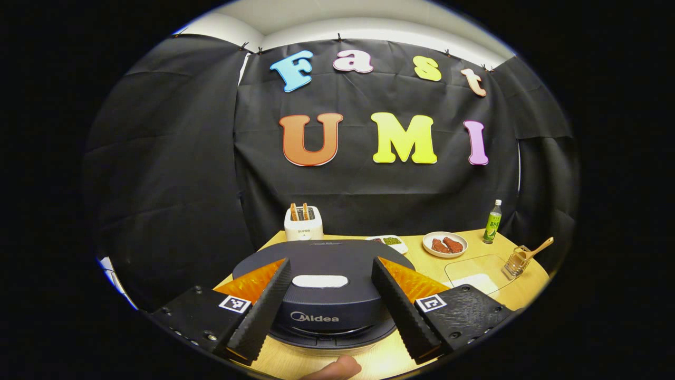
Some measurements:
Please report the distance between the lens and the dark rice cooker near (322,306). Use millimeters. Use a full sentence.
The z-distance from the camera to the dark rice cooker near (322,306) is 98 mm.
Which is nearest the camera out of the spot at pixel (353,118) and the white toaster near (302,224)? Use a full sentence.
Checking the spot at pixel (353,118) against the white toaster near (302,224), the one with less depth is the white toaster near (302,224).
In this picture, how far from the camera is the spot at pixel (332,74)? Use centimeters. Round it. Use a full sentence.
The camera sees the spot at pixel (332,74) at a depth of 71 cm.
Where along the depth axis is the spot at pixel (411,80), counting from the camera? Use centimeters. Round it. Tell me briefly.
The spot at pixel (411,80) sits 69 cm from the camera.
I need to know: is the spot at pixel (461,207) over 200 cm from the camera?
No
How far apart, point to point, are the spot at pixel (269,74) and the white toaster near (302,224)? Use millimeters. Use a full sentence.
In the real scene, the spot at pixel (269,74) and the white toaster near (302,224) are separated by 979 mm, point to point.
